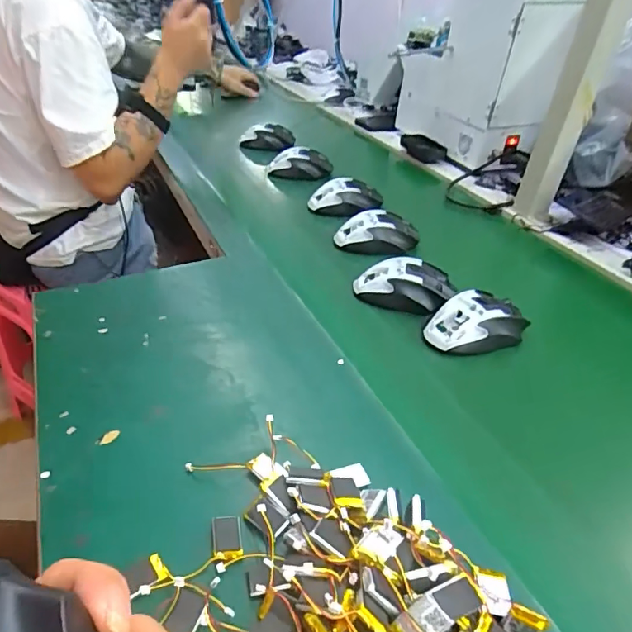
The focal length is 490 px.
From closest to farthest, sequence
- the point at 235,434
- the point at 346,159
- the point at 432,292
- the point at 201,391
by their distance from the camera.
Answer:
the point at 235,434 → the point at 201,391 → the point at 432,292 → the point at 346,159

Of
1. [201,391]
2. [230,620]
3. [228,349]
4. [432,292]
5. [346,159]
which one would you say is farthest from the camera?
[346,159]

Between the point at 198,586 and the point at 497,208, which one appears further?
the point at 497,208

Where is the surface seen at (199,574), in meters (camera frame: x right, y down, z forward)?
(-0.078, 0.174, 0.304)

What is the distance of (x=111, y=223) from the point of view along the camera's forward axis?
3.410 feet

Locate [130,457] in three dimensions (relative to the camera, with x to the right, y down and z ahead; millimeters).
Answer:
(-155, 118, 384)

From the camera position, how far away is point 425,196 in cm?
104.8

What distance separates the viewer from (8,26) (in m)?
0.80

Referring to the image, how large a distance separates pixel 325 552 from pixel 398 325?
33.8 centimetres

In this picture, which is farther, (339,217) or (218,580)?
(339,217)

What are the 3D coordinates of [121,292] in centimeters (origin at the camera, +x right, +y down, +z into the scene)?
(-23.9, -2.8, 58.8)

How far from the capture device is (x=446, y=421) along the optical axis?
1.623 feet

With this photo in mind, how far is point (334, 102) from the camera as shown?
1.37m

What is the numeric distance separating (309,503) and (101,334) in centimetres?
32.7

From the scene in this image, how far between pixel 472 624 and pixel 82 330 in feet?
1.53

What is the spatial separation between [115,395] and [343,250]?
40.1 centimetres

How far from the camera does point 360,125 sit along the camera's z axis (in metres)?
1.23

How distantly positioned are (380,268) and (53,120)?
62.2cm

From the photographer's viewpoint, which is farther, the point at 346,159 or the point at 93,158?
the point at 346,159

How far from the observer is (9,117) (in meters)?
0.90

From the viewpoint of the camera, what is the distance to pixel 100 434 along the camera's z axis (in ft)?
1.31

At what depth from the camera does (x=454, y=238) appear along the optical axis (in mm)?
934

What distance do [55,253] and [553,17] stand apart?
37.77 inches
